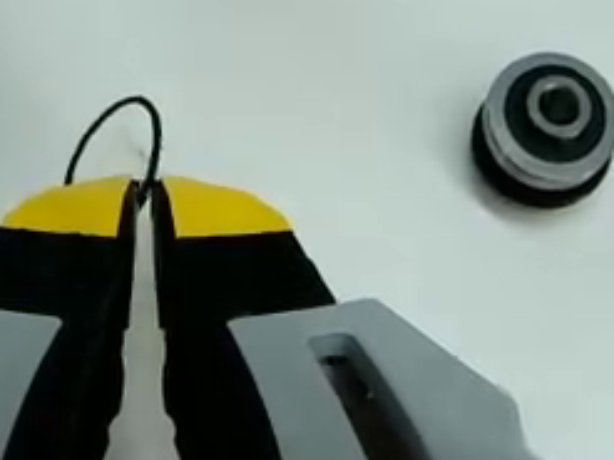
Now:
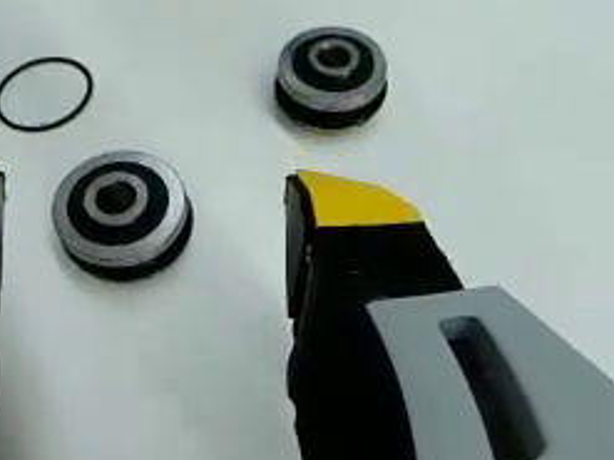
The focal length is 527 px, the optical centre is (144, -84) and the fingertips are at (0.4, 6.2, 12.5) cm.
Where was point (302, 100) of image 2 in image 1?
[512, 170]
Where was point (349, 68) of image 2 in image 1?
[578, 126]
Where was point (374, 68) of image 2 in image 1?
[606, 121]
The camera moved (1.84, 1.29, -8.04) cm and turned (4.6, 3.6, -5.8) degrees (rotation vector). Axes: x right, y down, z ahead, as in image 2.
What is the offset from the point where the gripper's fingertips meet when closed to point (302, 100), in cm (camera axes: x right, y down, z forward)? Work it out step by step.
In image 1: (512, 170)
Lens distortion: too large to triangulate
Depth by eye ≈ 17.2 cm
Right of the camera ≈ 5.6 cm
Down from the camera ≈ 6.5 cm
From the fingertips = (right, down, depth) − fingertips = (5.6, 6.5, 17.2) − (0.4, 6.2, 12.5) = (5.2, 0.3, 4.7) cm
Between the fingers? no
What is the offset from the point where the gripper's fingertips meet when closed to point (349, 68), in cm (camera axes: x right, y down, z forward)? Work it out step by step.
In image 1: (578, 126)
Lens distortion: too large to triangulate
Depth by eye ≈ 17.4 cm
Right of the camera ≈ 7.4 cm
Down from the camera ≈ 5.5 cm
From the fingertips = (right, down, depth) − fingertips = (7.4, 5.5, 17.4) − (0.4, 6.2, 12.5) = (7.0, -0.7, 4.9) cm
Between the fingers? no
